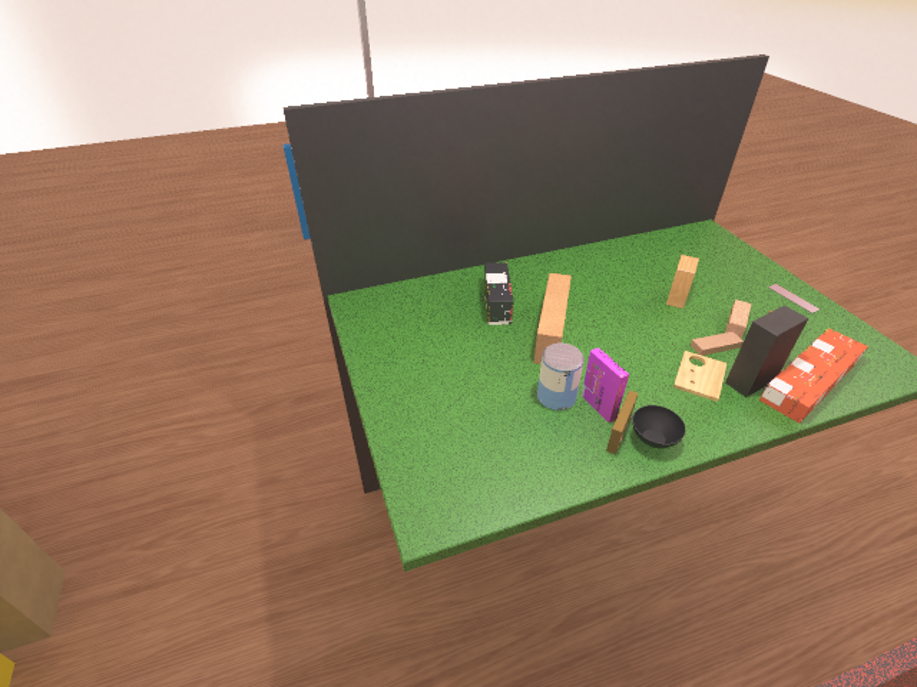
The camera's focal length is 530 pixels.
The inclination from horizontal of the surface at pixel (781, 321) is 0 deg.
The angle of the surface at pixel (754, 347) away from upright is 0 deg.
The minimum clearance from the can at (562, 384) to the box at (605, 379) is 11 mm.
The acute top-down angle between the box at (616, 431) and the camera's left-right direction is 61 deg.
